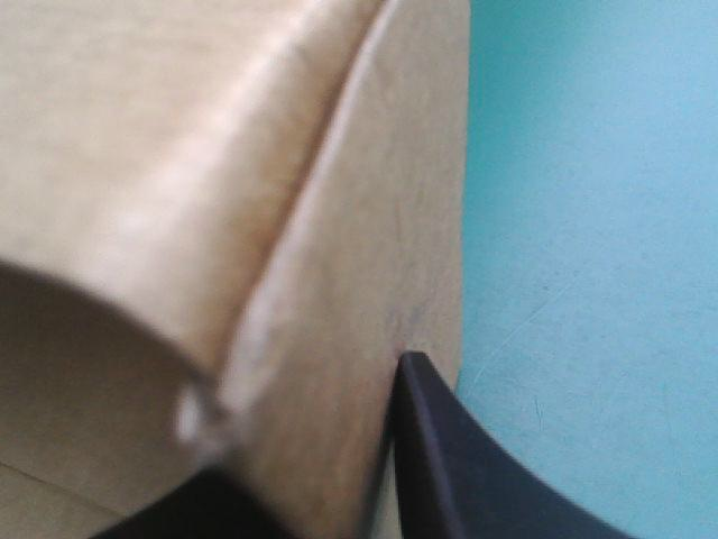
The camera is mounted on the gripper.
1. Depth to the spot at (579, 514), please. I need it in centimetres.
6.5 cm
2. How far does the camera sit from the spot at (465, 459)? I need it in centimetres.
7.8 cm
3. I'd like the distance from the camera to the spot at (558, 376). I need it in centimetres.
22.8 cm
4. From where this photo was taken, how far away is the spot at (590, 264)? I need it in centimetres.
25.5 cm
